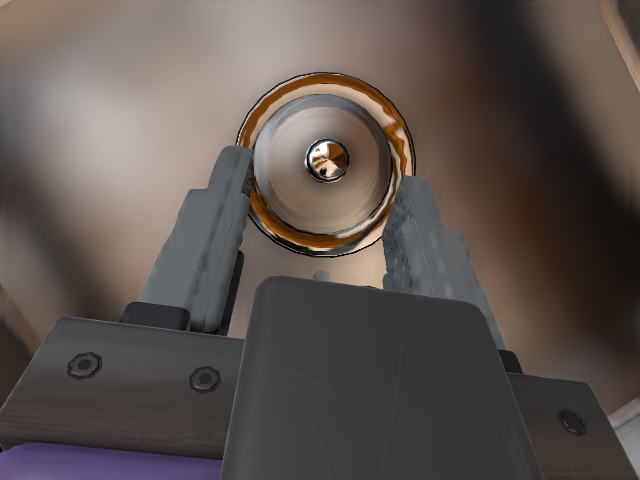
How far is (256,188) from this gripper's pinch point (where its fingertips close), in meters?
0.065

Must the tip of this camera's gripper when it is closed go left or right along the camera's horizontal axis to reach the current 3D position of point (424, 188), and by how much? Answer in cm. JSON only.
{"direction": "right", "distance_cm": 3.4}

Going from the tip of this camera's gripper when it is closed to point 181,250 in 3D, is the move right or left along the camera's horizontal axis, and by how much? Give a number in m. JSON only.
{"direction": "left", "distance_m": 0.033}

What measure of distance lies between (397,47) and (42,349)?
203mm

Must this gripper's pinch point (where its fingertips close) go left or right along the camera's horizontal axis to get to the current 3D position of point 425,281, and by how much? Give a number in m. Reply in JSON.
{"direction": "right", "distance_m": 0.026}

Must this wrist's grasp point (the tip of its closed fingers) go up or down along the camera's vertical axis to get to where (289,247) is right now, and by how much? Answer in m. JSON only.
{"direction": "down", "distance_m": 0.020}

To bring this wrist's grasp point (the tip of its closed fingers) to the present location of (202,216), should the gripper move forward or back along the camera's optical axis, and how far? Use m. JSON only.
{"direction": "back", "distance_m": 0.046}

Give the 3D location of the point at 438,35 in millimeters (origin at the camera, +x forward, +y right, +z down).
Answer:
(217, 59, -102)

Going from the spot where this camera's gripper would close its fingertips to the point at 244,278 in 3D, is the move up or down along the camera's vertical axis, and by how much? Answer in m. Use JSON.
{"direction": "down", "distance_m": 0.036}

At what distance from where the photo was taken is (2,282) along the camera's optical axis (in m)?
0.207

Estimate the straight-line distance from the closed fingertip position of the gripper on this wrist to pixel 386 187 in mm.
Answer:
67

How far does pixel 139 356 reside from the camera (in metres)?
0.068

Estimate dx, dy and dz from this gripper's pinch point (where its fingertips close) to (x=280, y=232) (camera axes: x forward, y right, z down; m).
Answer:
(0.058, -0.020, 0.013)

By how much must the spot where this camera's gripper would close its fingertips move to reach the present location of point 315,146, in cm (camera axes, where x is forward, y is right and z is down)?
(3.2, -0.3, -2.4)

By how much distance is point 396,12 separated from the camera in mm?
214

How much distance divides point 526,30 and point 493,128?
0.052 metres

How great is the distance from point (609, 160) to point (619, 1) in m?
0.079

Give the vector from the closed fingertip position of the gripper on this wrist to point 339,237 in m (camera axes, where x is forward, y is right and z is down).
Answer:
(0.061, 0.009, 0.015)

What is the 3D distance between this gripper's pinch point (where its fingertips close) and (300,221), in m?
0.056

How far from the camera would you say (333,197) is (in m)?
0.210
